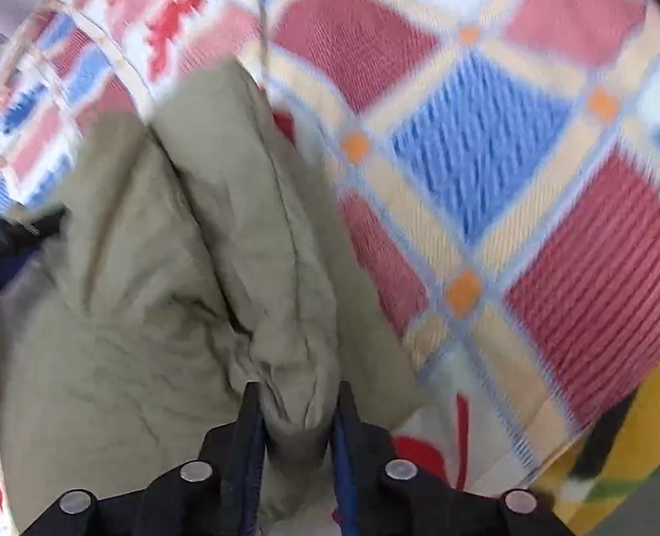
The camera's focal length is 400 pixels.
Is the point at 67,8 further away from the camera than the point at 361,462? Write 1 for yes and 0 for no.
1

Length of the straight line joining the point at 537,194 and the point at 361,462? Use centimeters. Just the number.
15.5

Is it the case that the point at 128,72 lies farther from the camera than the point at 516,183? Write 1 for yes and 0 for no.
1

please estimate depth for the point at 537,194
Use centimeters. Just the number.
17.6

What's the distance from my viewpoint to the point at 150,352? Use centimeters. Just the number.
15.7

Depth estimate for the point at 486,320, please. Use centimeters. Just the number.
17.1

